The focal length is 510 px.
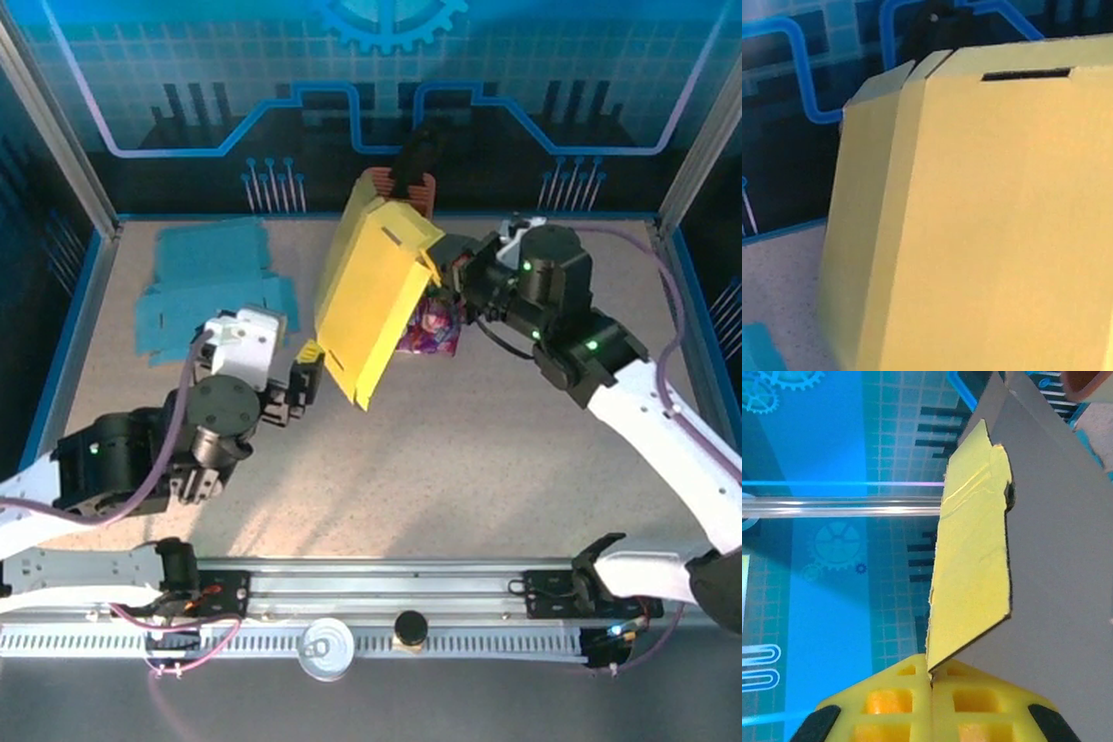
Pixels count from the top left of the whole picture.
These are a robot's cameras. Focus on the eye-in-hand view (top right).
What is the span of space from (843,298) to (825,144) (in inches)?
14.35

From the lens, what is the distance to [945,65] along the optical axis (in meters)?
0.310

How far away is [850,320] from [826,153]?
40.0 cm

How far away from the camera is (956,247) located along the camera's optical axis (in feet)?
0.909

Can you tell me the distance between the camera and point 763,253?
2.292 ft

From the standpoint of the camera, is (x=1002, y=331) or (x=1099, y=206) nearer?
(x=1099, y=206)

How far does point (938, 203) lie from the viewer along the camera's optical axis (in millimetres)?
289

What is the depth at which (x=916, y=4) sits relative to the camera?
2.188 ft

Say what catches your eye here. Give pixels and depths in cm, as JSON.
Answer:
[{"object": "box", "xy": [1028, 275], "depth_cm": 24.7}]

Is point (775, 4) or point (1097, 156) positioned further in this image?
point (775, 4)

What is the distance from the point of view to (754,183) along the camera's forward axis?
27.84 inches

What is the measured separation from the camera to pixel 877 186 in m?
0.345

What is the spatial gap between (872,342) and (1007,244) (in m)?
0.119

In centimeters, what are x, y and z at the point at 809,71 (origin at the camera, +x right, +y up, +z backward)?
(-15.3, 14.7, -65.7)

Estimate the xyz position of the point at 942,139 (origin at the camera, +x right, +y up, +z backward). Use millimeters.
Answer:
(7, 25, -293)

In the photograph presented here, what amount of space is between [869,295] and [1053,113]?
16.2 centimetres

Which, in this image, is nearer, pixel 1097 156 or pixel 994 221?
pixel 1097 156

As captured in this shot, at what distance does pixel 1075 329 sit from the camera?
0.756 feet
